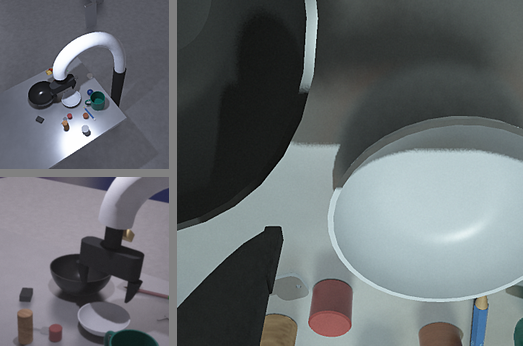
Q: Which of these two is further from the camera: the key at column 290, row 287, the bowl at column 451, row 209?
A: The key.
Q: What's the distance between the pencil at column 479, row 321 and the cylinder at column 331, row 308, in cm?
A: Approx. 11.4 cm.
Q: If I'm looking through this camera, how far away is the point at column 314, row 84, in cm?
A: Approx. 18.7 cm.
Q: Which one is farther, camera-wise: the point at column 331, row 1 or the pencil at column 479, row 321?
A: The pencil at column 479, row 321.
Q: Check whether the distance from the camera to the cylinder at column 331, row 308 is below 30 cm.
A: Yes.
